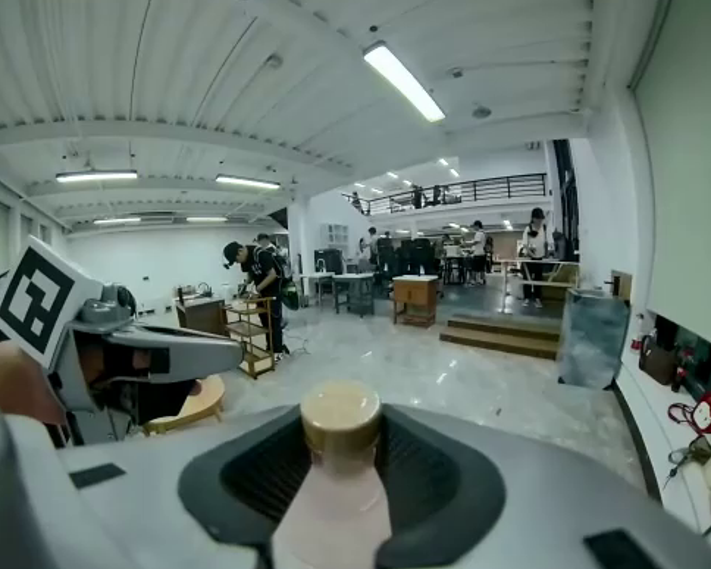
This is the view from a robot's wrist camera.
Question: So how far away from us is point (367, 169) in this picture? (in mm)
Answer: Close to 3770mm.

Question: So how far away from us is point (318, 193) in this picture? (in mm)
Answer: Close to 4641mm.

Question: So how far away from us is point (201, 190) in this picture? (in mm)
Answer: Close to 3541mm.

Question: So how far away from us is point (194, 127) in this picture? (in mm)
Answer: Close to 1932mm.

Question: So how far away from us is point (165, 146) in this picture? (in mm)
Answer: Close to 2125mm.

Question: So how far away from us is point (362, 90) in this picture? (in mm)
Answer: Close to 1845mm.

